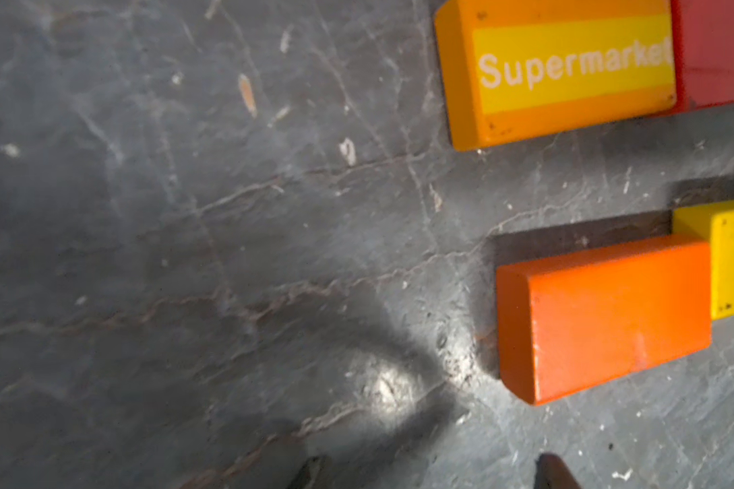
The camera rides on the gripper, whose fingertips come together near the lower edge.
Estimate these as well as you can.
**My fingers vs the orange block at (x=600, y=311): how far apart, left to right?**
0.041 m to the right

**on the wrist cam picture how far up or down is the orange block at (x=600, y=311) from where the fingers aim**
0.023 m up

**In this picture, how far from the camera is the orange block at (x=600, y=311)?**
About 0.108 m

